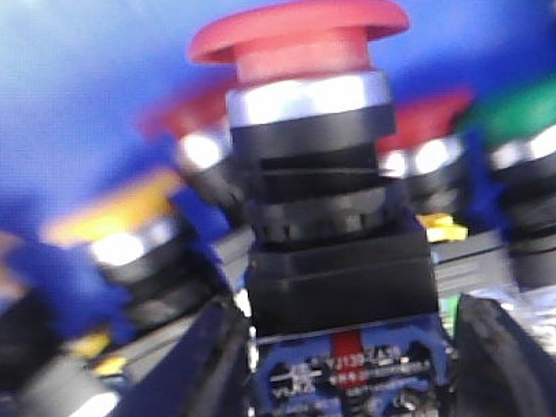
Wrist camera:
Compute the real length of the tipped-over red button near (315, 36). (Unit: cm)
~3.8 centimetres.
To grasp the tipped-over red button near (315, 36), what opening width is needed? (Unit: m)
~0.011 metres.
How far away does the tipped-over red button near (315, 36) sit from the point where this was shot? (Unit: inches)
~4.3 inches.
